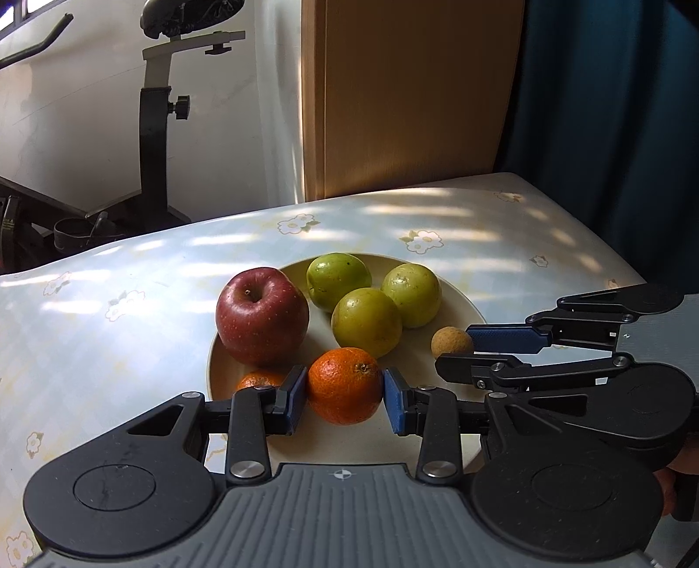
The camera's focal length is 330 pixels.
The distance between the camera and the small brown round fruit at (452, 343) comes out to 195 mm.
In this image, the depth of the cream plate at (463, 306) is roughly 241 mm.
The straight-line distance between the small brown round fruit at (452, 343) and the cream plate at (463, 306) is 56 mm.
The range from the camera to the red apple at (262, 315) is 185 mm.
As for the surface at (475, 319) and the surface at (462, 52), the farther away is the surface at (462, 52).
